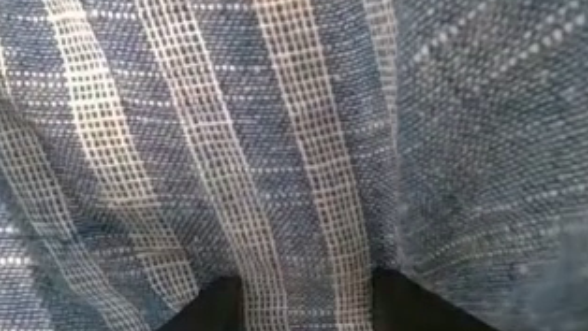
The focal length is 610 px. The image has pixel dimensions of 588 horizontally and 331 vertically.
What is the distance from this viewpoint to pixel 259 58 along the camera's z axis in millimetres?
97

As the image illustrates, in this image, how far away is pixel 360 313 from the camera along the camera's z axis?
4.38 inches

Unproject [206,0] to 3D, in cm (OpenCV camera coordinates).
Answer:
(-1.4, -2.5, 9.4)

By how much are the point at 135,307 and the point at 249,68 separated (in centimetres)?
4.8

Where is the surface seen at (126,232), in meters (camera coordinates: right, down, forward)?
(-0.030, 0.012, 0.106)

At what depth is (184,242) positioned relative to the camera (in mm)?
106

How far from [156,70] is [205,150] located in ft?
0.05

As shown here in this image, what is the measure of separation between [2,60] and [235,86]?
39 mm

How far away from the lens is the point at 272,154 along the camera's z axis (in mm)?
101

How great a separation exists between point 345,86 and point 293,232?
26mm

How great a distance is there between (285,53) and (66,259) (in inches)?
2.05

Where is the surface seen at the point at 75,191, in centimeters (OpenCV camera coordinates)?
(-3.8, 0.5, 10.3)

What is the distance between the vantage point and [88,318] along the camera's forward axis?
0.341 feet

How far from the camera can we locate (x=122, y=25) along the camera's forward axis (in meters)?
0.10

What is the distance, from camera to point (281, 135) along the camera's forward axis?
10.0cm

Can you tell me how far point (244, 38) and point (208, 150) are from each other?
0.062 ft

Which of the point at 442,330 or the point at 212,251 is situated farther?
the point at 212,251

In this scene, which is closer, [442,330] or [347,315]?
[442,330]

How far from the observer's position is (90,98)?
9.8 centimetres

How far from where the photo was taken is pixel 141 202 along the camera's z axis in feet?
0.34
